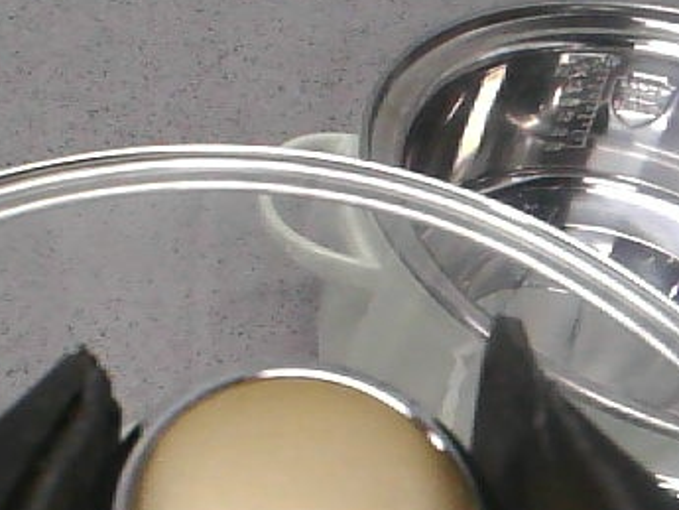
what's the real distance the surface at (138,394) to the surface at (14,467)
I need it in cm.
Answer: around 34.2 centimeters
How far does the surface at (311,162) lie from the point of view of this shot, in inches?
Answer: around 8.2 inches
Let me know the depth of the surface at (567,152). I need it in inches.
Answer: around 18.0 inches
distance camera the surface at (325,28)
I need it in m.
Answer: around 0.654 meters
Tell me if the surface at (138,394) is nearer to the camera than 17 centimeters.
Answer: nope
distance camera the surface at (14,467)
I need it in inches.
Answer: around 3.5 inches
